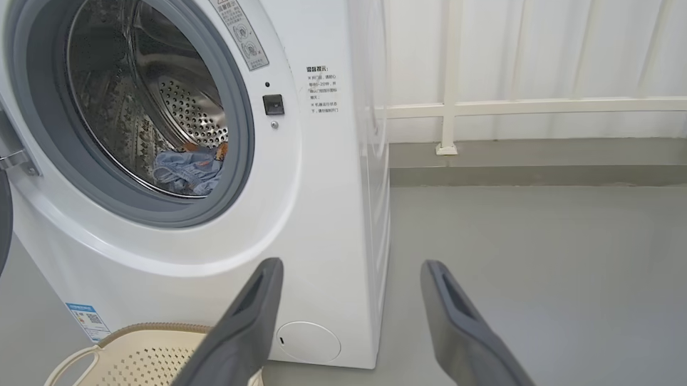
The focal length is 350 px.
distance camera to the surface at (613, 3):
93.1 cm
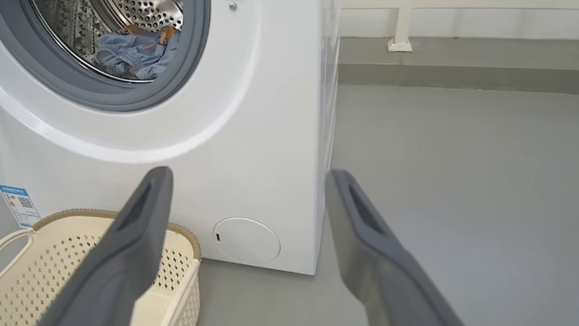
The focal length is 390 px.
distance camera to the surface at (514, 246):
69.5 cm
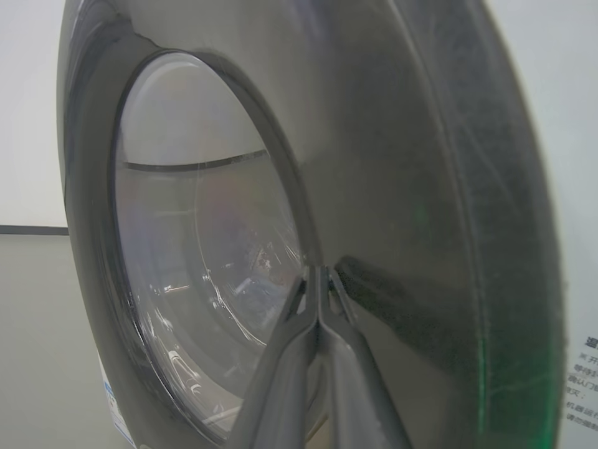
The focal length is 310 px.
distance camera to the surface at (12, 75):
97.5 cm
